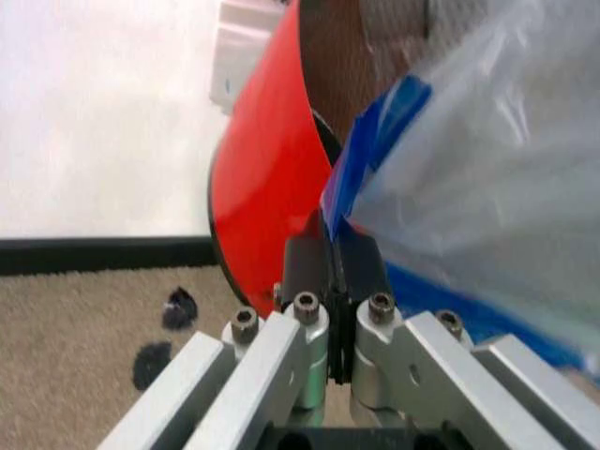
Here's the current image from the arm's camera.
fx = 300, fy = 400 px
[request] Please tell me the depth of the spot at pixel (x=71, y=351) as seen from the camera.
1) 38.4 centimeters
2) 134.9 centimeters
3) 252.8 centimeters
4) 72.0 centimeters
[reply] 1)
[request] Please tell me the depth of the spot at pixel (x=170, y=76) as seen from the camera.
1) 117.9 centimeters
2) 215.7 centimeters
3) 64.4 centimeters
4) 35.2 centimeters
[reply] 4)
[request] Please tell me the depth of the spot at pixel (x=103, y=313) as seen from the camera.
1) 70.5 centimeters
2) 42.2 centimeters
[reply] 2)
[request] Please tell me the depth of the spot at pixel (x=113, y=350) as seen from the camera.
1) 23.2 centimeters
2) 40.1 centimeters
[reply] 2)
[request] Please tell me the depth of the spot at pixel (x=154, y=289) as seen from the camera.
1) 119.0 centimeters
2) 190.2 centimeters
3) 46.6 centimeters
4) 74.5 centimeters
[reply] 3)
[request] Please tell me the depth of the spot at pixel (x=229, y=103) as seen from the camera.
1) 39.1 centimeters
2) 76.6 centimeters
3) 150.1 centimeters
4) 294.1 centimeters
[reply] 1)
